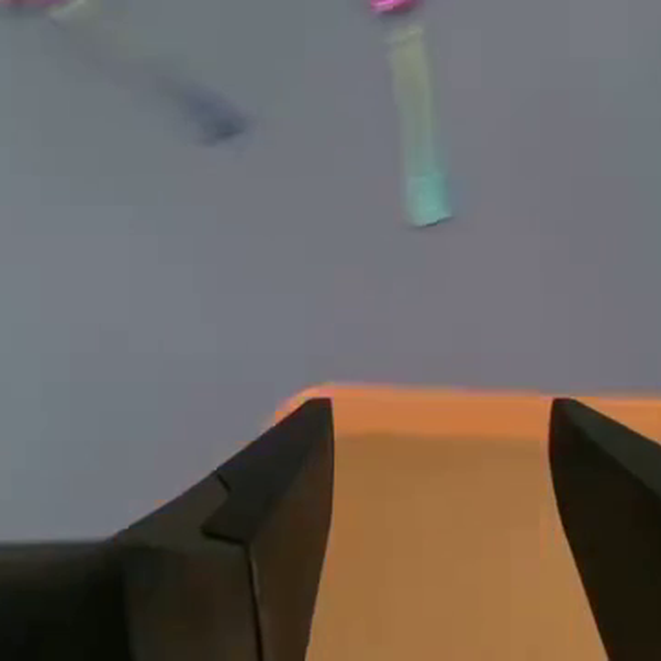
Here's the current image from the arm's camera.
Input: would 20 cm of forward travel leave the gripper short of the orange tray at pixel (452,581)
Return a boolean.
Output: false
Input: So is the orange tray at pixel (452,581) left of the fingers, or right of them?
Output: right
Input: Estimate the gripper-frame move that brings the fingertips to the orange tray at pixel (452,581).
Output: right: 1.6 cm, then down: 14.2 cm, then forward: 11.3 cm
